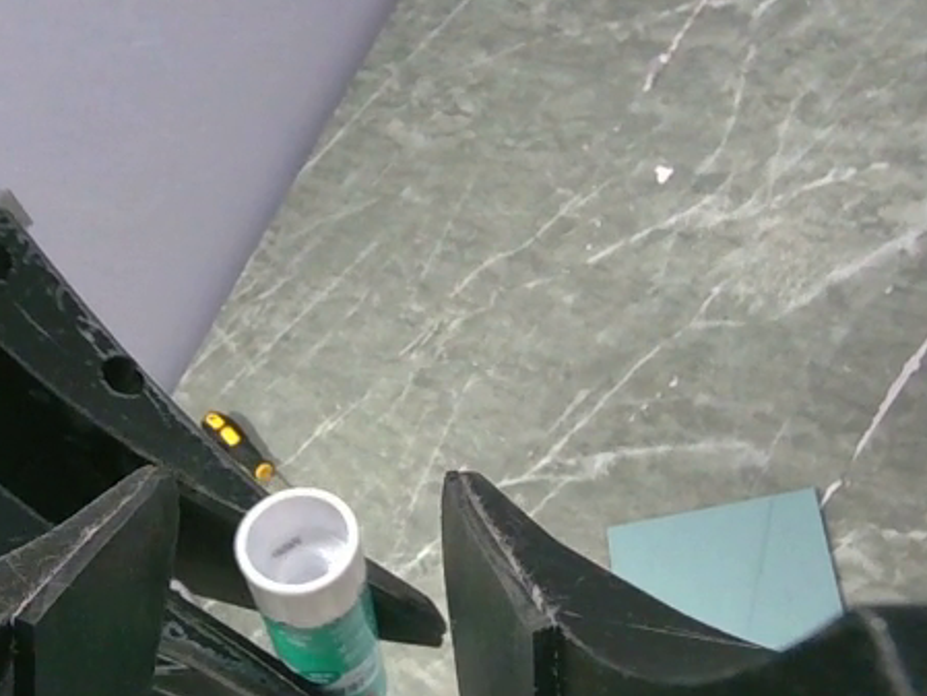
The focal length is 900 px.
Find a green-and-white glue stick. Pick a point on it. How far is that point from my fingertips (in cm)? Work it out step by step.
Where the fingertips would meet: at (309, 486), depth ≈ 14.9 cm
Green-and-white glue stick: at (300, 562), depth ≈ 14.7 cm
Forward = object depth − fingertip depth = 14.7 − 14.9 = -0.2 cm
Right of the fingertips ≈ -0.1 cm
Down from the fingertips ≈ 1.2 cm
Straight-line distance = √(forward² + right² + down²) = √((-0.2)² + (-0.1)² + 1.2²) = 1.2 cm
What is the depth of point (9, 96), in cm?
64.7
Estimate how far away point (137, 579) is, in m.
0.118
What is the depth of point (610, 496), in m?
0.511
